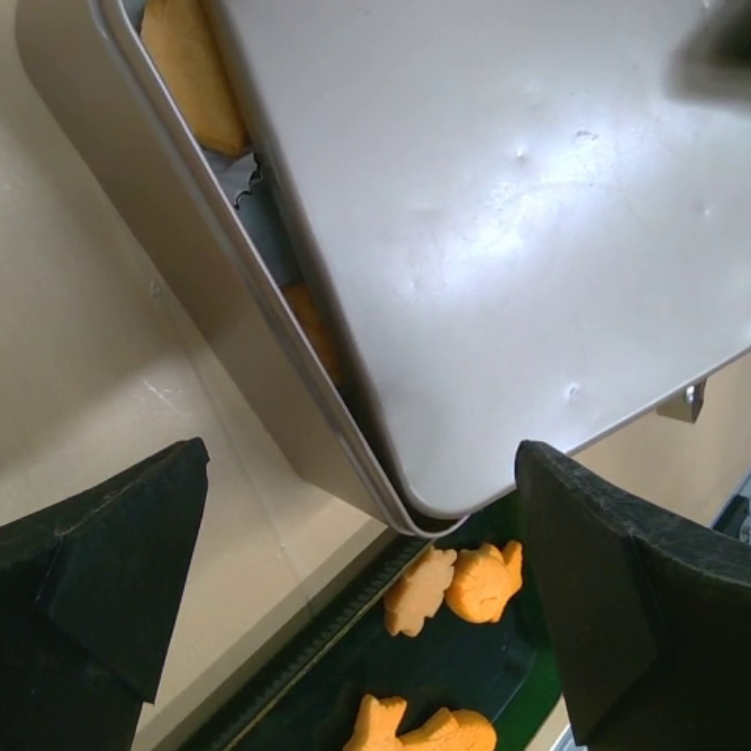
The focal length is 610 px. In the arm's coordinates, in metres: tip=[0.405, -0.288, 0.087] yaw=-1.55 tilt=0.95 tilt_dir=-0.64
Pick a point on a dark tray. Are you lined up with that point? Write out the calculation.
Dark tray: pixel (493, 668)
Where the gripper would land, going straight down: (228, 404)
Error right in the picture ≈ 0.154 m
Error up in the picture ≈ -0.177 m
Picture right, in the arm's axes = (cos(yaw), sin(yaw)) = (cos(-1.55), sin(-1.55)) = (0.021, -1.000)
Picture up, in the arm's axes = (-sin(yaw), cos(yaw)) = (1.000, 0.021)
Move = error right × picture right + error up × picture up = 0.154 × (0.021, -1.000) + (-0.177) × (1.000, 0.021) = (-0.174, -0.158) m
Goal = tip + move = (0.405, -0.288) + (-0.174, -0.158) = (0.231, -0.446) m
Length of the move = √((-0.174)² + (-0.158)²) = 0.235 m
Lined up (within 0.02 m)? 0.235 ≥ 0.02, so no
